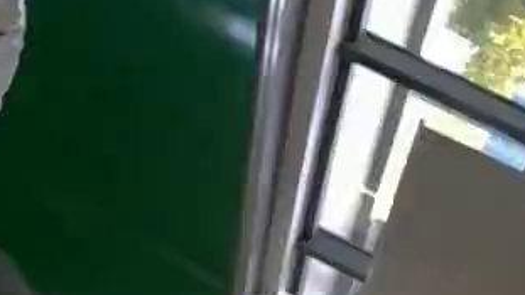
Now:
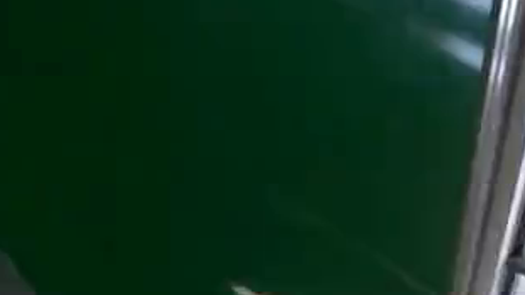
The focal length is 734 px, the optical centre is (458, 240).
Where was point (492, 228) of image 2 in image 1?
[277, 215]
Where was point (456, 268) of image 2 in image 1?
[240, 256]
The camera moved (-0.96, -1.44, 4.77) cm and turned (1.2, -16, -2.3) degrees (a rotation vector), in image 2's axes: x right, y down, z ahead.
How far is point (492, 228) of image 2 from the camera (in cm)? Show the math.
Same point in image 1: (277, 215)
Lens distortion: small
With the camera's turn undone = (277, 215) rotated by (-1.2, 16, 2.3) degrees = (486, 228)
Shift in x = 486 − 492 = -6 px, too small to triangulate
Estimated depth ≈ 364.6 cm
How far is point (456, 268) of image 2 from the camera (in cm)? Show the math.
Same point in image 1: (240, 256)
Lens distortion: small
With the camera's turn undone = (240, 256) rotated by (-1.2, 16, 2.3) degrees = (450, 266)
Shift in x = 450 − 456 = -6 px, too small to triangulate
Estimated depth ≈ 113.6 cm
